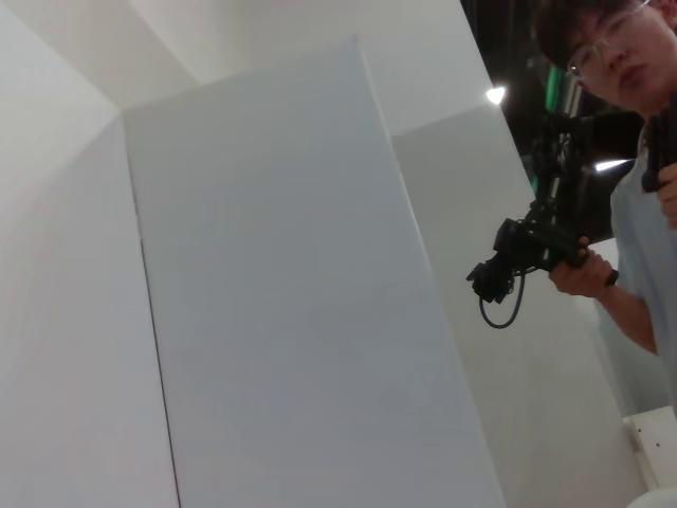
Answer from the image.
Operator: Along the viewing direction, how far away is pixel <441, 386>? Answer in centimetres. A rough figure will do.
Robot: Approx. 82 centimetres.
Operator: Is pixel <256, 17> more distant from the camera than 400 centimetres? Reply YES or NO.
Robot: NO.
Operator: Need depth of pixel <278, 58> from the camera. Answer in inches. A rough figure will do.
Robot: Approx. 91 inches.
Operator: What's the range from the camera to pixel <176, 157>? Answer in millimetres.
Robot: Approx. 996 millimetres.
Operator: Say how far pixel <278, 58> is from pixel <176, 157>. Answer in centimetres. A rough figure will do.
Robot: Approx. 144 centimetres.
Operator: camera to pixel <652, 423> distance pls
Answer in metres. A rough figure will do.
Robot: Approx. 1.79 metres.
